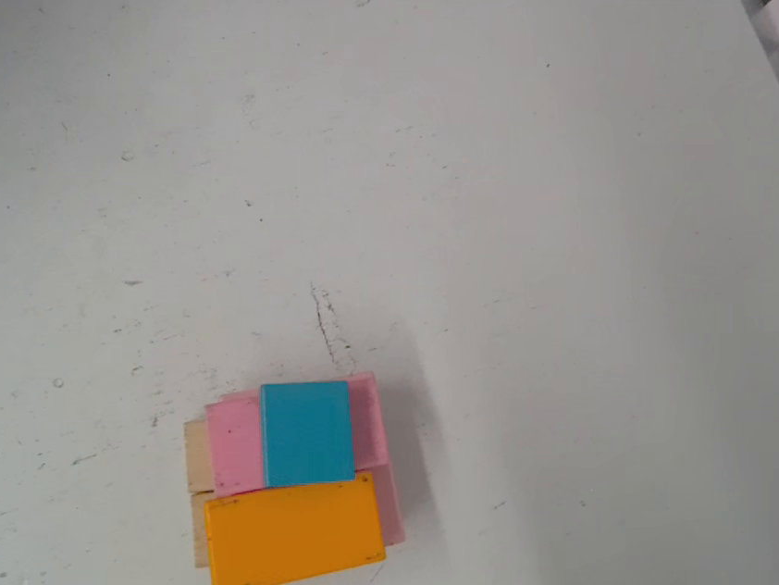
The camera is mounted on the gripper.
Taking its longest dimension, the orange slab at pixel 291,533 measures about 5.8 cm.
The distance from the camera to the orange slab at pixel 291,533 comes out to 20.7 cm.
